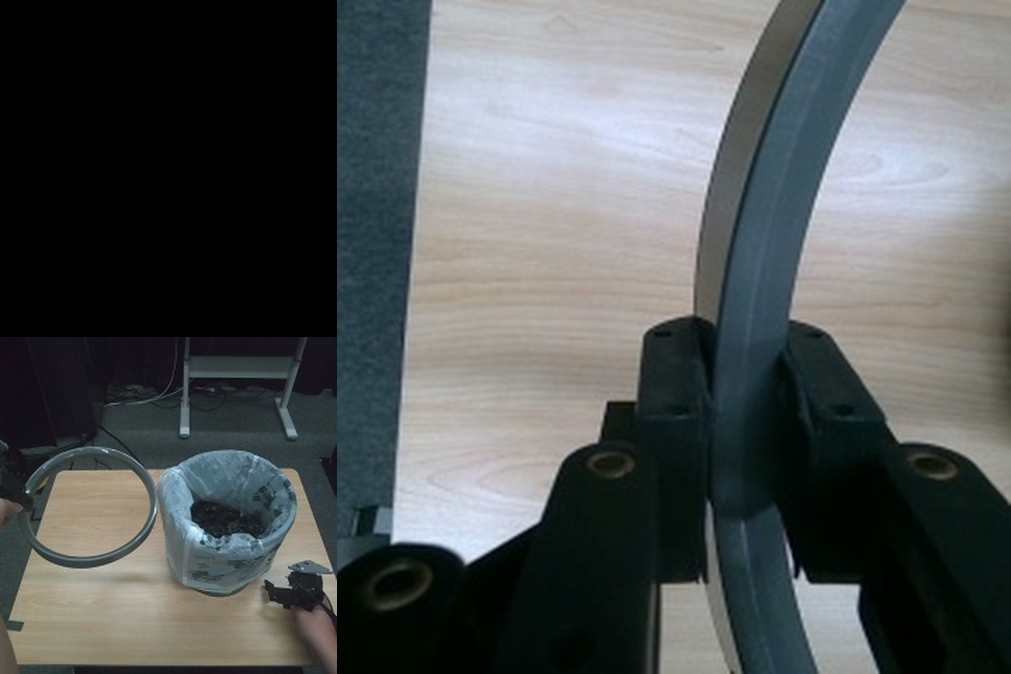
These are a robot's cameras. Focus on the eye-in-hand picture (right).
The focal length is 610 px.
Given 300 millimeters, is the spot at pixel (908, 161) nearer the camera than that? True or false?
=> False
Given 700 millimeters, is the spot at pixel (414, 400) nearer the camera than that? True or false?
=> True
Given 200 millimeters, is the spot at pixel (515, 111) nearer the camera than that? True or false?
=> False
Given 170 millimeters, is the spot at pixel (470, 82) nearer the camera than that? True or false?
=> False
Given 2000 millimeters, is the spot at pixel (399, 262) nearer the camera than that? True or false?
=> True
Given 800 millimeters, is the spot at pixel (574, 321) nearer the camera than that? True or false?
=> True
